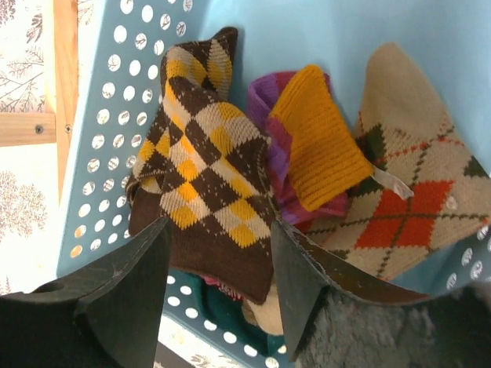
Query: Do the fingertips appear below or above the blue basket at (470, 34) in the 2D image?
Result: below
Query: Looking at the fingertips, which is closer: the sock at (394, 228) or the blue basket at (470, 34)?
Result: the sock
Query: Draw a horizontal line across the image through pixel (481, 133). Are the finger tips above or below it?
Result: below
